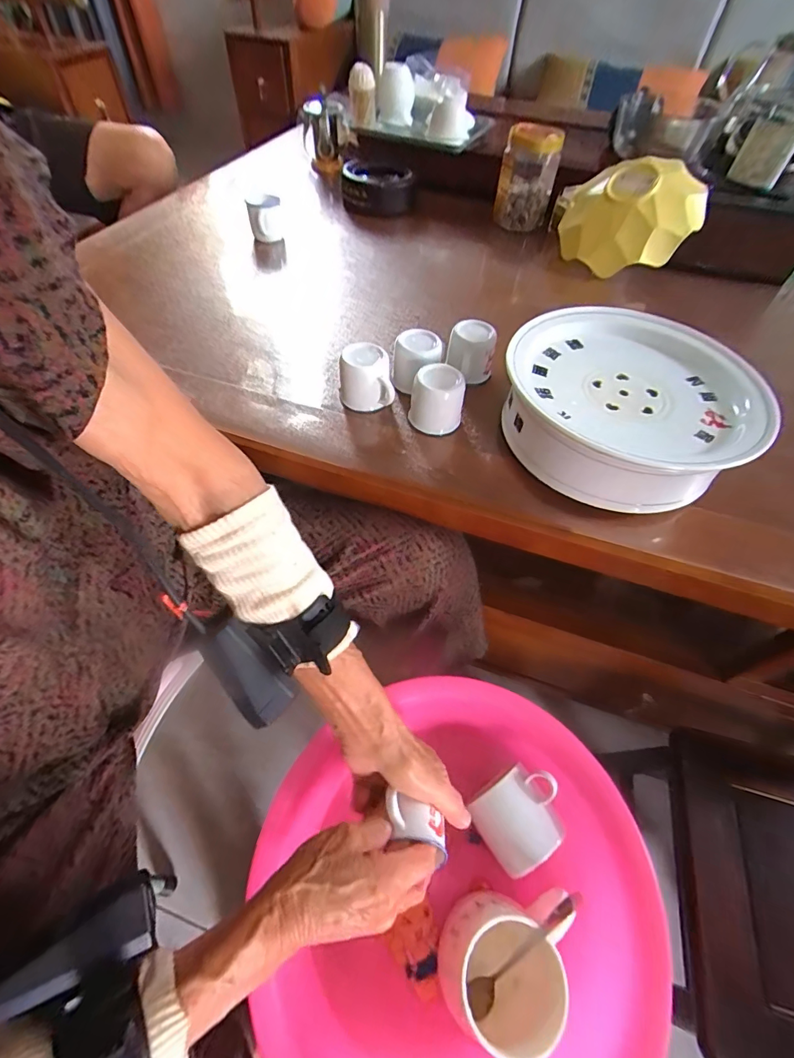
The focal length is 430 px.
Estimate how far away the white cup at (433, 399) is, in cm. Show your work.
Edge pixels: (437, 363), (436, 437)
Physical size ≈ 7.5 cm
Size in the image = sqrt((437 - 436)^2 + (437 - 363)^2) = 74 px
Depth = focal length * physical size / size in the image = 430 * 7.5 / 74 = 43.6 cm
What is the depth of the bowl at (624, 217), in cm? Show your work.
Edge pixels: (560, 219), (705, 219)
Physical size ≈ 22.3 cm
Size in the image = 705 - 560 = 145 px
Depth = focal length * physical size / size in the image = 430 * 22.3 / 145 = 66.1 cm
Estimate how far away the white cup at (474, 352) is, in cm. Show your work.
Edge pixels: (471, 319), (471, 385)
Physical size ≈ 7.6 cm
Size in the image = 385 - 319 = 66 px
Depth = focal length * physical size / size in the image = 430 * 7.6 / 66 = 49.5 cm
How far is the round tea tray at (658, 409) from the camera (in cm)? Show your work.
Edge pixels: (501, 411), (780, 409)
Physical size ≈ 27.3 cm
Size in the image = sqrt((780 - 501)^2 + (411 - 409)^2) = 279 px
Depth = focal length * physical size / size in the image = 430 * 27.3 / 279 = 42.1 cm
